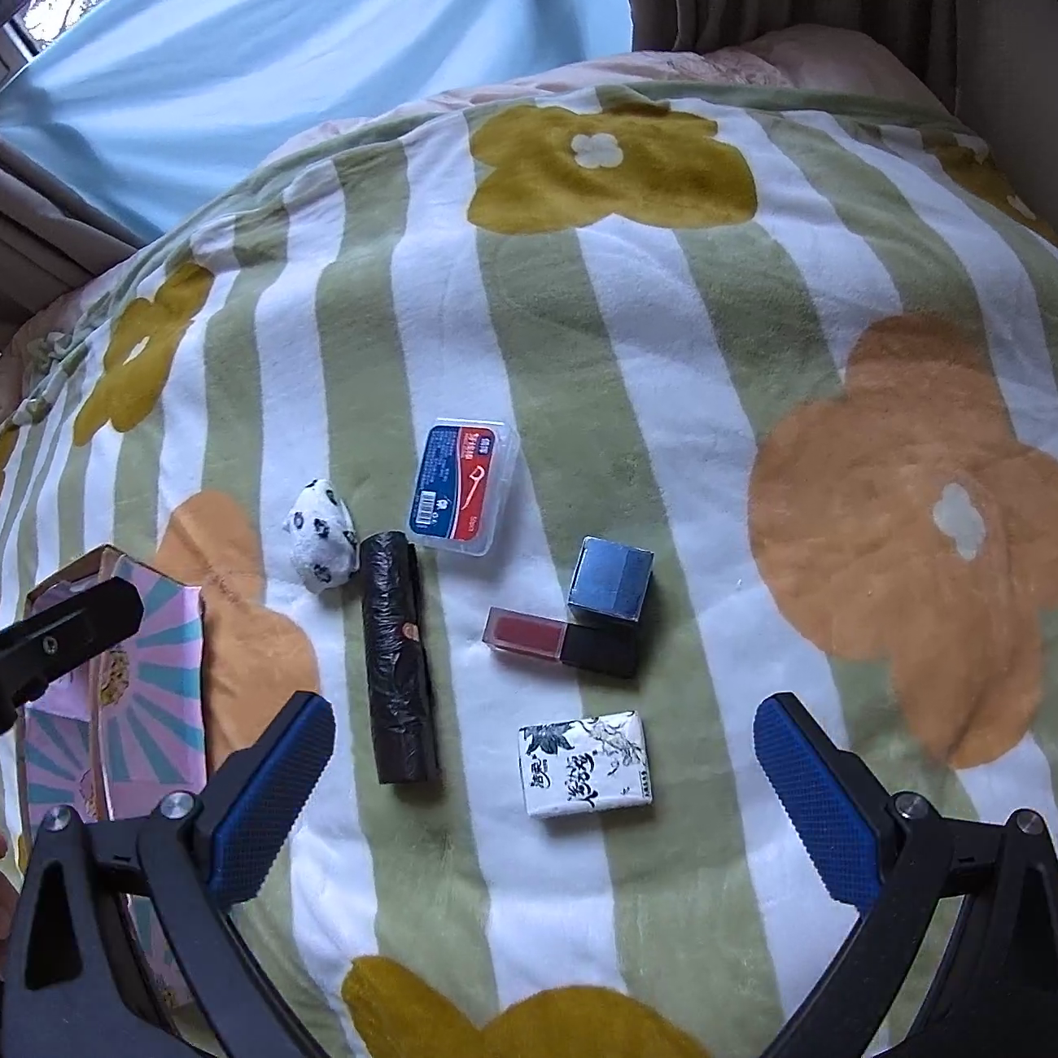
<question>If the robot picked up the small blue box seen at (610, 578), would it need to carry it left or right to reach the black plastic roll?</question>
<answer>left</answer>
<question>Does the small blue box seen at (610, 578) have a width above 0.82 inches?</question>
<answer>yes</answer>
